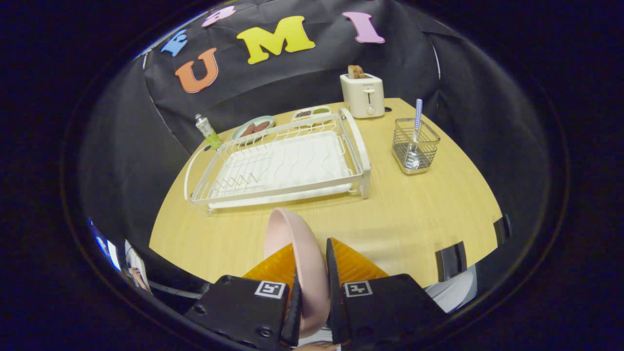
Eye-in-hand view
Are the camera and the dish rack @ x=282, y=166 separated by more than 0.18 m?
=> Yes.
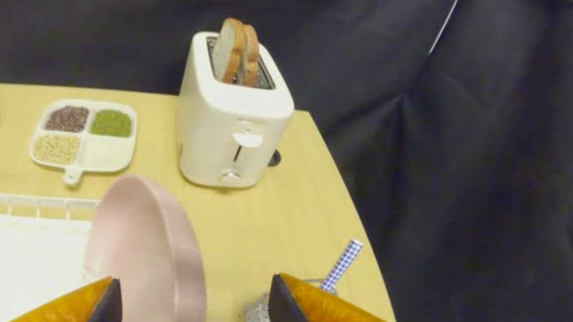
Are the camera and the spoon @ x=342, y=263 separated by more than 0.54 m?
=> No.
